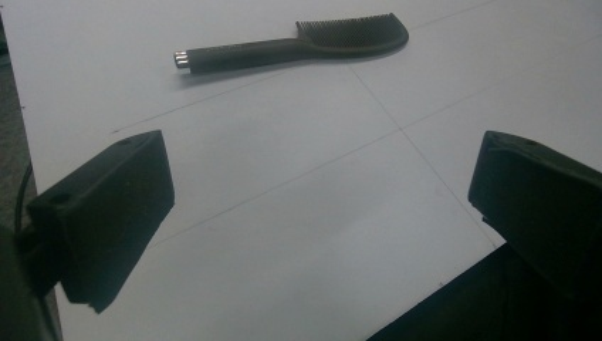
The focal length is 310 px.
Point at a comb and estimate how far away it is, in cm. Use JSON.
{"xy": [298, 43], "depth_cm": 26.4}
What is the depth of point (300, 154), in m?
0.228
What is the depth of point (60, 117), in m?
0.223
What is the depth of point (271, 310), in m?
0.177
